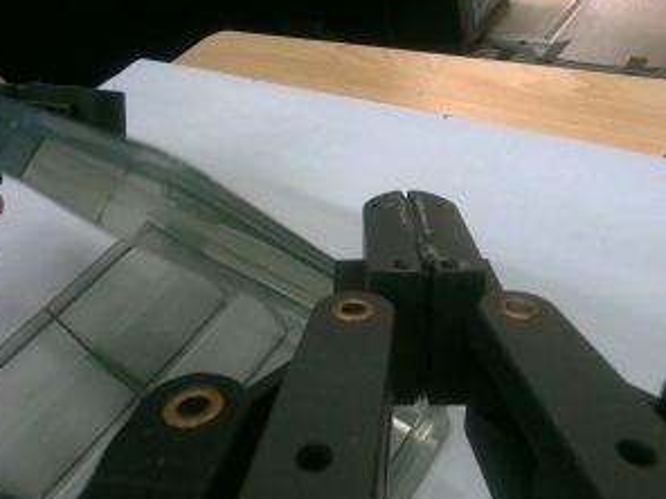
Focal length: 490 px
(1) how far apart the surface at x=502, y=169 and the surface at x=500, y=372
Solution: Roughly 0.232 m.
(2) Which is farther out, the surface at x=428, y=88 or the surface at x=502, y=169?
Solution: The surface at x=428, y=88 is more distant.
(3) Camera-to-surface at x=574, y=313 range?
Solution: Estimated at 0.206 m.
